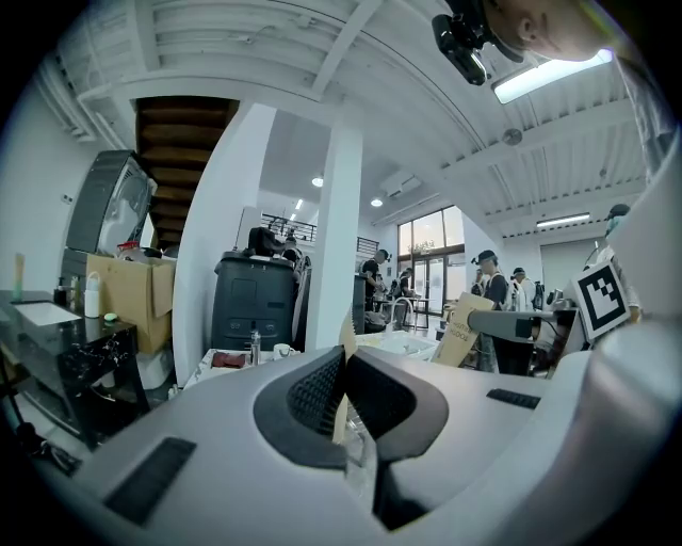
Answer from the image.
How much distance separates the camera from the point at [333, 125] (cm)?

about 124.5 centimetres

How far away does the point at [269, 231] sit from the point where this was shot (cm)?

about 118.7 centimetres

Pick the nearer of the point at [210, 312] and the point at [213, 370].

the point at [213, 370]

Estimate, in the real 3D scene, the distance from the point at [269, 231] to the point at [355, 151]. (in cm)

about 92.1 centimetres

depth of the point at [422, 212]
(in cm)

about 677.4 centimetres

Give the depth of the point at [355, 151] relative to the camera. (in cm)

about 108.4 centimetres

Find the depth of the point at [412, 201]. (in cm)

about 633.1 centimetres

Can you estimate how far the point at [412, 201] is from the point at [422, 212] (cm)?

about 86.0 centimetres

